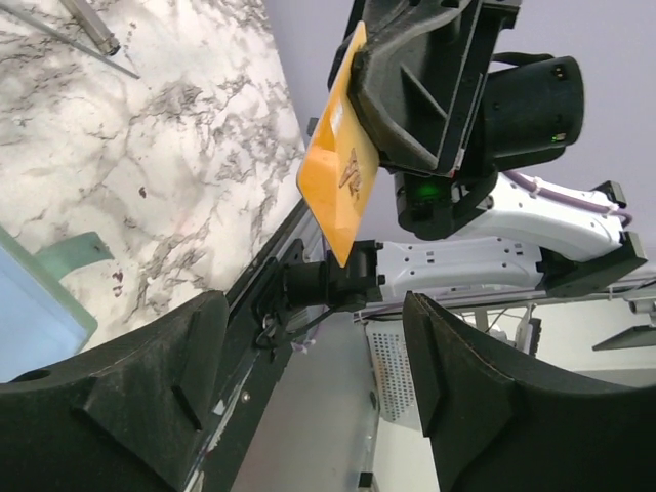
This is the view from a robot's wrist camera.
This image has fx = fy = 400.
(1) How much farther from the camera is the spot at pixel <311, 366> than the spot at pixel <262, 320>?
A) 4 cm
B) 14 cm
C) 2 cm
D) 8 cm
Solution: B)
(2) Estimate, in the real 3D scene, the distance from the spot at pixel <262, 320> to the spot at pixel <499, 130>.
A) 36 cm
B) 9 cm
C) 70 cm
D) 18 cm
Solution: A)
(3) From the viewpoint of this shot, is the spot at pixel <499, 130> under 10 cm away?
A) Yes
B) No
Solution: B)
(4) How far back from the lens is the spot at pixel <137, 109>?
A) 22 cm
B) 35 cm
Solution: B)
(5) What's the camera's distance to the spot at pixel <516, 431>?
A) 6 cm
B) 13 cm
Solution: A)
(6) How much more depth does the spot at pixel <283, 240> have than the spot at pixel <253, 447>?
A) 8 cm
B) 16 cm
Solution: B)
